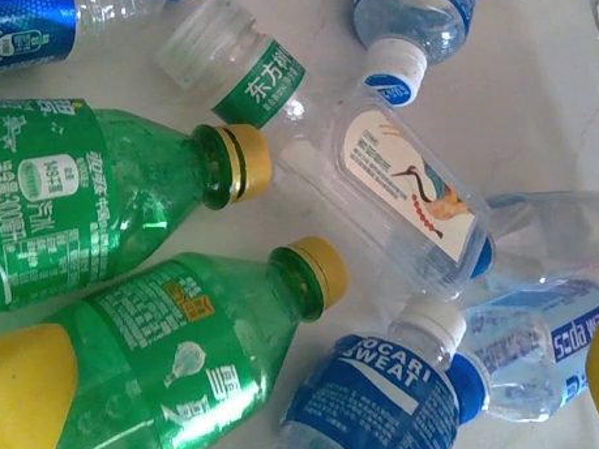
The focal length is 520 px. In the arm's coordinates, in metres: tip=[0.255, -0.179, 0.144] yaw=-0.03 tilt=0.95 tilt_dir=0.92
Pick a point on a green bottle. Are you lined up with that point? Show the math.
Green bottle: pixel (188, 355)
Spot straight below the gripper: (174, 333)
Offset right in the image ≈ 0.004 m
Offset up in the image ≈ -0.007 m
Image right, in the arm's axes = (cos(yaw), sin(yaw)) = (cos(-0.03), sin(-0.03)) = (1.000, -0.030)
Image up, in the arm's axes = (-sin(yaw), cos(yaw)) = (0.030, 1.000)
Move = offset right · image right + offset up · image up = 0.004 · (1.000, -0.030) + (-0.007) · (0.030, 1.000) = (0.004, -0.007) m
New position = tip + move = (0.255, -0.179) + (0.004, -0.007) = (0.259, -0.186) m
Length of the move = √(0.004² + (-0.007)²) = 0.008 m
Lined up (within 0.02 m)? 0.008 < 0.02, so yes
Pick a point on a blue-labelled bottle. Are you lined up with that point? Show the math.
Blue-labelled bottle: pixel (405, 402)
Spot straight below the gripper: (174, 333)
Offset right in the image ≈ 0.091 m
Offset up in the image ≈ -0.029 m
Image right, in the arm's axes = (cos(yaw), sin(yaw)) = (cos(-0.03), sin(-0.03)) = (1.000, -0.030)
Image up, in the arm's axes = (-sin(yaw), cos(yaw)) = (0.030, 1.000)
Move = offset right · image right + offset up · image up = 0.091 · (1.000, -0.030) + (-0.029) · (0.030, 1.000) = (0.090, -0.032) m
New position = tip + move = (0.255, -0.179) + (0.090, -0.032) = (0.345, -0.211) m
Length of the move = √(0.090² + (-0.032)²) = 0.096 m
Lined up (within 0.02 m)? 0.096 ≥ 0.02, so no
